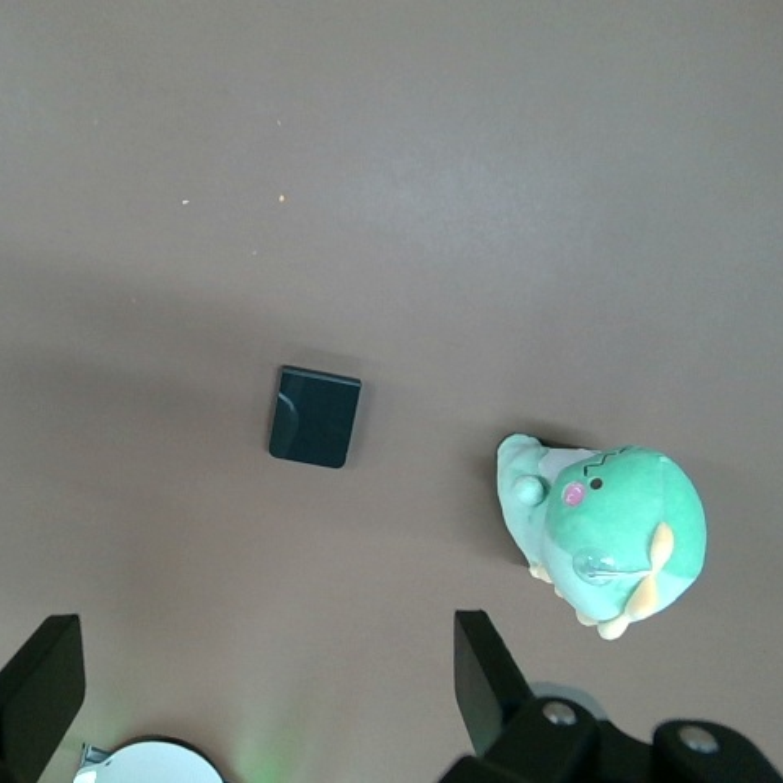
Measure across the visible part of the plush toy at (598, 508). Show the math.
Physical span ≈ 13.8 cm
Edge pixels: (560, 448), (662, 608)
Span in the image = sqrt((662 - 560)^2 + (608 - 448)^2) = 190 px
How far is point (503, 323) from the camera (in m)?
0.55
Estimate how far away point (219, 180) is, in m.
0.54
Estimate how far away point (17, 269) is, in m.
0.56
